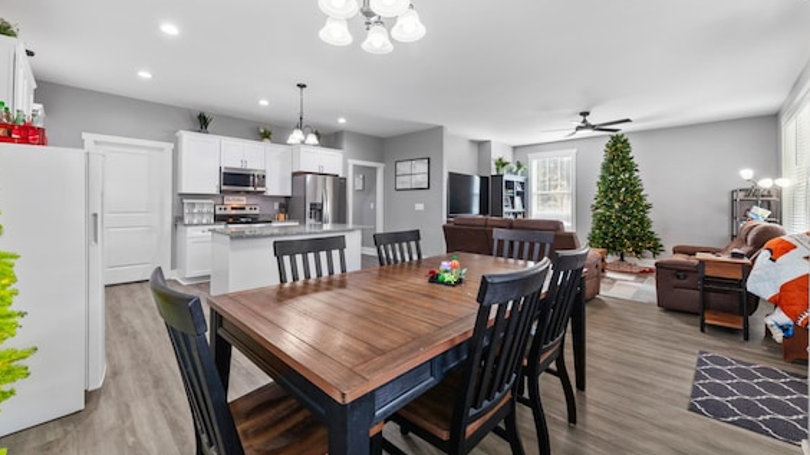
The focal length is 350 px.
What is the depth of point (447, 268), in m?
1.847
